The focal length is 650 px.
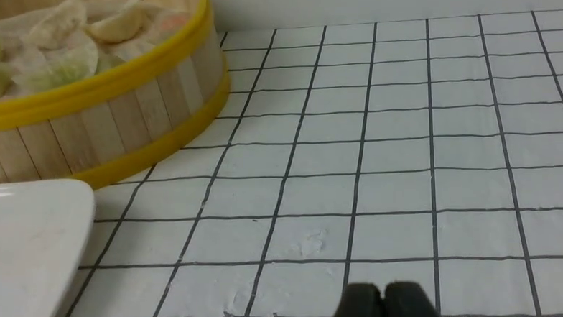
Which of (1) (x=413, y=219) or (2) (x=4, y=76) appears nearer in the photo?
(1) (x=413, y=219)

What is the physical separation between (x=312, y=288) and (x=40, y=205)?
0.18 metres

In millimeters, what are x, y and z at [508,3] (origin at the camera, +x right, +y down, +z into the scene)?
(208, -143, 582)

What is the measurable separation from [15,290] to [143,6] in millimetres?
297

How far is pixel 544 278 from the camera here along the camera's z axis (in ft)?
1.03

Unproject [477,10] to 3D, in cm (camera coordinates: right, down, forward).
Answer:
(18.2, -13.8, 59.0)

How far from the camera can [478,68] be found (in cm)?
49.8

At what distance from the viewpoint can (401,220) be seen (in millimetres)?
369

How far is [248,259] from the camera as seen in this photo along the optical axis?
36.7 cm

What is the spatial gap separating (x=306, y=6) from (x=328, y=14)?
0.073 feet

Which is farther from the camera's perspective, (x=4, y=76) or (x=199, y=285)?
(x=4, y=76)

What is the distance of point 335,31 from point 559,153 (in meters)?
0.27

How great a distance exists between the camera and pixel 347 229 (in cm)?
37.2

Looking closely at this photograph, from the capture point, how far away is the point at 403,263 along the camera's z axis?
13.46 inches

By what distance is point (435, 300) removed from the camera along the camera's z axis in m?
0.32

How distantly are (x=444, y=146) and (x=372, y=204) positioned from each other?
0.238ft

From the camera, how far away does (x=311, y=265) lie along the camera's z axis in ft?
1.16

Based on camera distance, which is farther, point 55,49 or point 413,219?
point 55,49

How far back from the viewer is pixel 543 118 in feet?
1.41

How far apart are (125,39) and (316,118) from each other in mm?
187

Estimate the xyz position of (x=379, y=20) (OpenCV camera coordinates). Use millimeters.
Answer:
(92, -131, 611)
